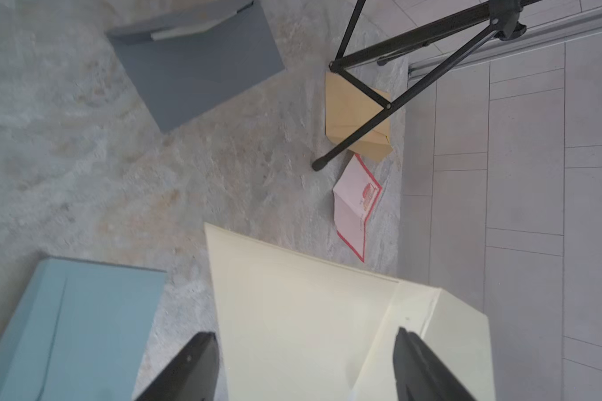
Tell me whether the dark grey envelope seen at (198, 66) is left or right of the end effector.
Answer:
Left.
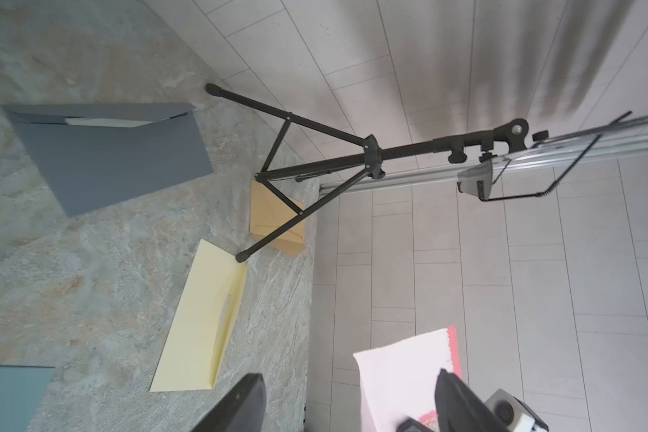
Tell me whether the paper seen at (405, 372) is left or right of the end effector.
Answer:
Right.
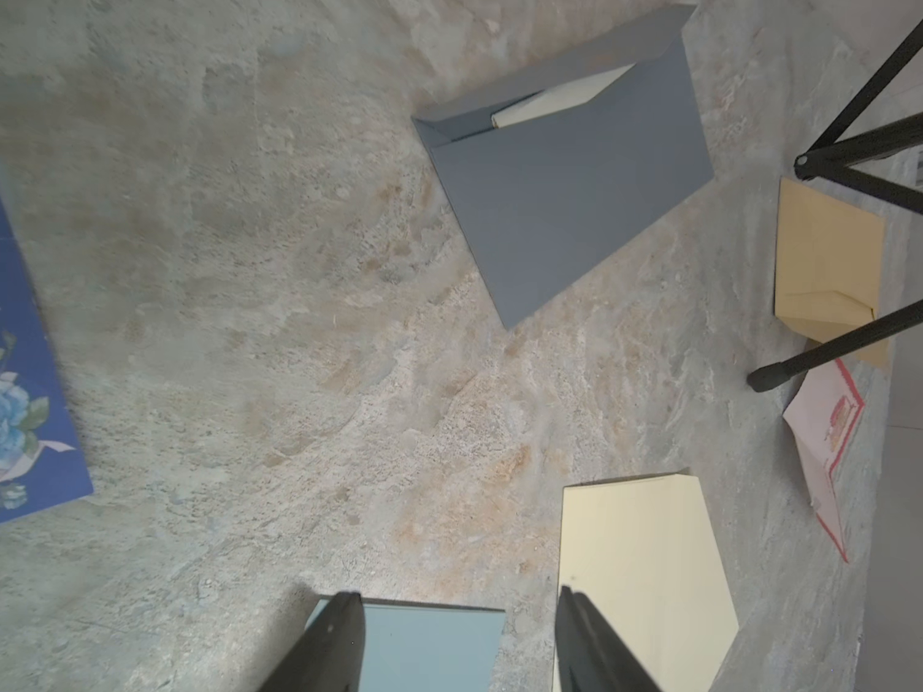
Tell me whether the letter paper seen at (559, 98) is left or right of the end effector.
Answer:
Right.
